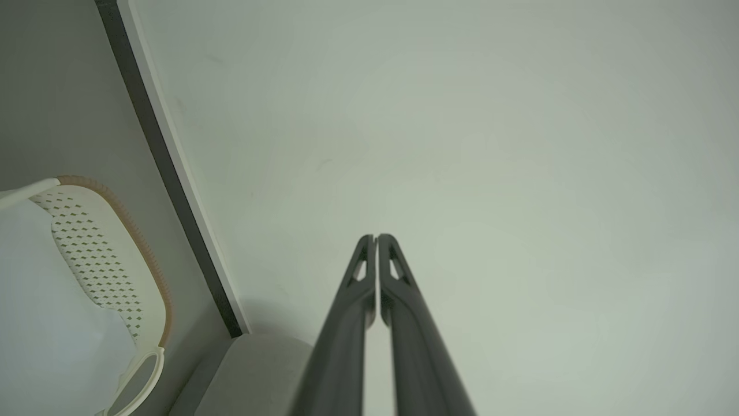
Input: Looking at this photo, is the surface at (382,375) farther from the camera than the surface at (194,62)?
Output: Yes
Input: how far away is the surface at (493,303) from the camera in this shot
Use cm. Answer in a sentence.
Output: The photo places the surface at (493,303) at a depth of 77.4 cm.
Input: What's the z-distance of the surface at (461,268) from the camera? Use cm. Answer in a sentence.
Output: The camera is separated from the surface at (461,268) by 72.0 cm.
Input: What is the distance between the camera and the surface at (447,297)? Use cm. Answer in a sentence.
Output: From where the picture was taken, the surface at (447,297) is about 77.1 cm away.
Input: From where the camera is, is the surface at (676,186) the more distant one compared to the surface at (223,25)?
Output: Yes
Input: Find the real distance, not the image one, between the surface at (676,186) and the surface at (223,25). Use cm. Answer in a sentence.
Output: The distance from the surface at (676,186) to the surface at (223,25) is 97.3 cm.
